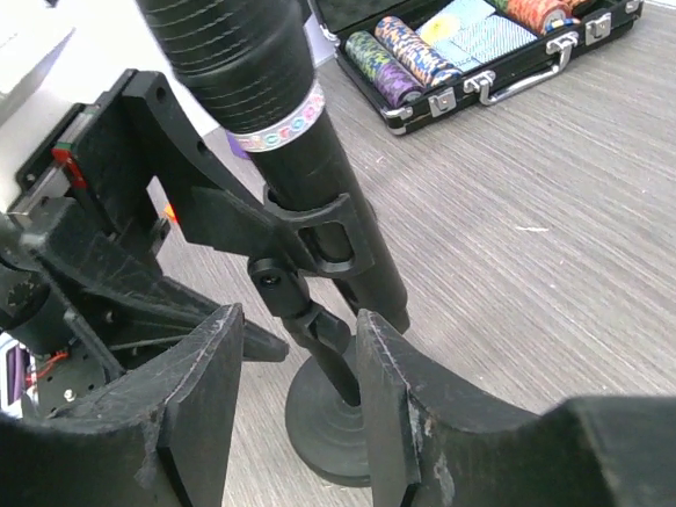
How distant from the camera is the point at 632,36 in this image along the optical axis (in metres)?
0.57

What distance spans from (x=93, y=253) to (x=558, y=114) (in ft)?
1.58

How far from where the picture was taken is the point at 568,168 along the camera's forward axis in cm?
47.1

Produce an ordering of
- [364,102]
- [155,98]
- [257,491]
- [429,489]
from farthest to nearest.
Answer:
[364,102], [257,491], [155,98], [429,489]

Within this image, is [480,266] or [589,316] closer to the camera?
[589,316]

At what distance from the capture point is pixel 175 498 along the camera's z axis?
0.07 m

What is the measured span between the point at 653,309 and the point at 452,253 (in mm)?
152

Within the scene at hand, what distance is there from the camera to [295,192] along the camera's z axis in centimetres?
19.1

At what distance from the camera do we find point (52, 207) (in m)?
0.17

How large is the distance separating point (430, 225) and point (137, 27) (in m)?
0.48

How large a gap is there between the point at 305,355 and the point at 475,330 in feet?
0.46

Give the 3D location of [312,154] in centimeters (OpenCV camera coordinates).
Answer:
(-0.9, -3.5, 18.0)

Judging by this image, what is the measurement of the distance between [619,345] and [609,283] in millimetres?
52

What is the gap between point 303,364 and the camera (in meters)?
0.41

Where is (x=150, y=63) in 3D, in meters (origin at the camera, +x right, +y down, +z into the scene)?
(-0.260, -0.263, 0.679)

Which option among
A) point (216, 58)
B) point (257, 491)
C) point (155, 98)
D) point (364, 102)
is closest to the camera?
point (216, 58)

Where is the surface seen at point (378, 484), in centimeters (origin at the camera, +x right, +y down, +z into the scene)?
(0.8, 4.8, 10.3)

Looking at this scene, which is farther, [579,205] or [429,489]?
[579,205]

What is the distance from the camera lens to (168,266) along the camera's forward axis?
540mm

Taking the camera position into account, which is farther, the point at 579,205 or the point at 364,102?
the point at 364,102

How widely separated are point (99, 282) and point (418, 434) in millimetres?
154

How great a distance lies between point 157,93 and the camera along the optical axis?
0.22 metres

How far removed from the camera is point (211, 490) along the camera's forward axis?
0.337 feet
